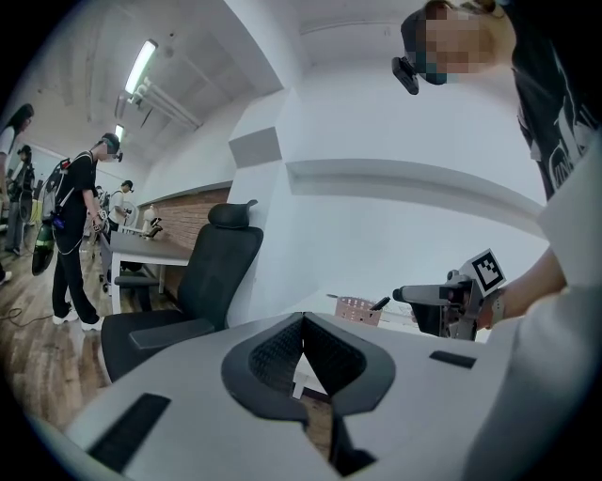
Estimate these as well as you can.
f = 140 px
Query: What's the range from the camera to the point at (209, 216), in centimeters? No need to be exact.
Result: about 75 cm
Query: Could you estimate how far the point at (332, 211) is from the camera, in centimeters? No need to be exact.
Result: about 83 cm
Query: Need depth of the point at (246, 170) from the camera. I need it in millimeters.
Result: about 909 mm
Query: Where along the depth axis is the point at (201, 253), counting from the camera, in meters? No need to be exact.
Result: about 0.70 m
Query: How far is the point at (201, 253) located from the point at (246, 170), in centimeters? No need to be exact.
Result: about 63 cm
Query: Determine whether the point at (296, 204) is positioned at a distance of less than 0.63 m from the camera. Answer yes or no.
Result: no
